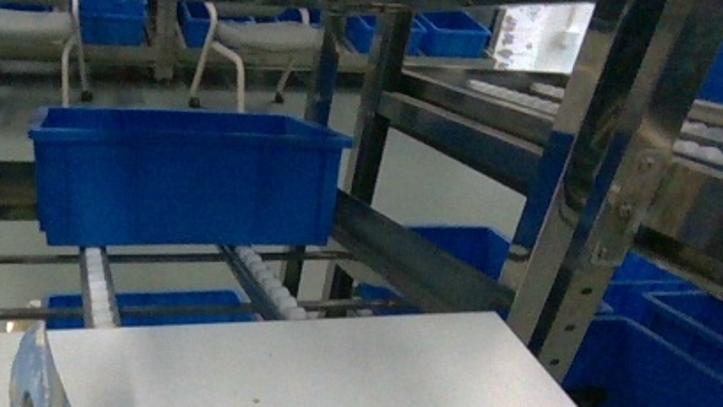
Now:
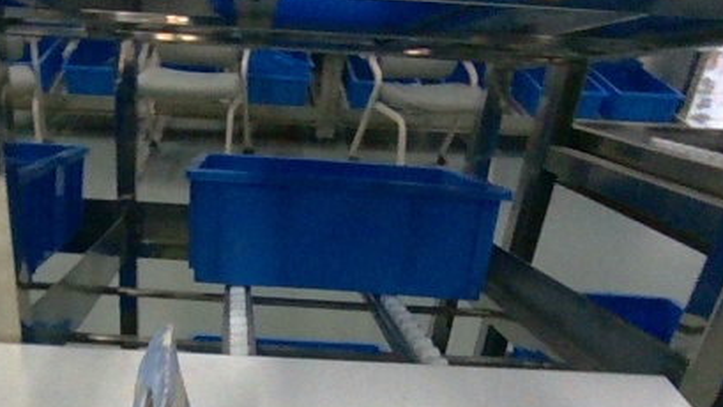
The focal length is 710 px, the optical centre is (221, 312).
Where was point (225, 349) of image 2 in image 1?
[87, 316]
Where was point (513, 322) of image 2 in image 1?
[358, 262]
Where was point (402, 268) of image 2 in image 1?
[254, 218]
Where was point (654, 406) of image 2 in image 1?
[489, 341]
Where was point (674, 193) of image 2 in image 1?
[493, 138]
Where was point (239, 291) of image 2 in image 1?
[95, 252]
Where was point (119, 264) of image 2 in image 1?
out of view
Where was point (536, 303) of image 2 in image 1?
[379, 244]
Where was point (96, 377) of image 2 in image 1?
out of view
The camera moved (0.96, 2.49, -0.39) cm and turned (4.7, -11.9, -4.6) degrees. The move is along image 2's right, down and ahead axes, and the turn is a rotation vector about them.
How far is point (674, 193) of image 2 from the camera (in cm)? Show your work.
Match in image 1: (493, 138)
Lens distortion: small
Corrected for the turn = (493, 138) rotated by (-4.7, 11.9, 4.6) degrees = (686, 213)
Parallax in y = 213 − 193 = 20 px
Pixels from centre = 213 − 312 = -99 px
Depth = (focal length × move down − pixels from centre × move ahead) / parallax = (710 × 2.49 − (-99) × (-0.39)) / 20 = (1767.9 − 38.61) / 20 = 1729.29 / 20 = 86.5 cm
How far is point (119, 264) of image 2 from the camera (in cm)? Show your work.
Match in image 1: out of view, so can't triangulate
Depth by eye ≈ 126.7 cm
